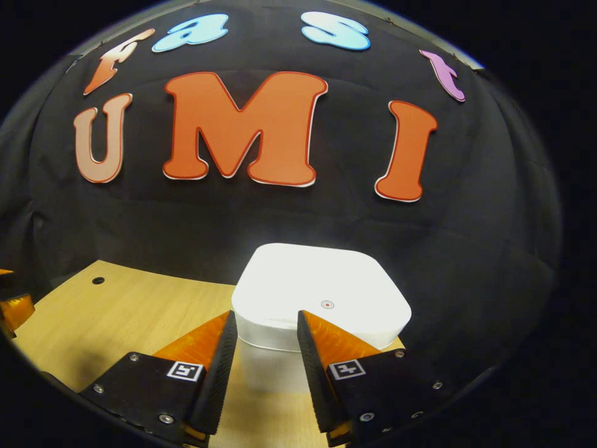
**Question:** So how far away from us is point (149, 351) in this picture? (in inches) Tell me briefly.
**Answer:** Estimated at 9.7 inches.

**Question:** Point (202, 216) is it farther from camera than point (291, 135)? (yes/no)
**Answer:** yes

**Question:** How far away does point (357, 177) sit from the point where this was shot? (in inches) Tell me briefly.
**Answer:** Roughly 16.6 inches.

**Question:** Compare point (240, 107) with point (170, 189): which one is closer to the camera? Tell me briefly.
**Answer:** Point (240, 107), I think.

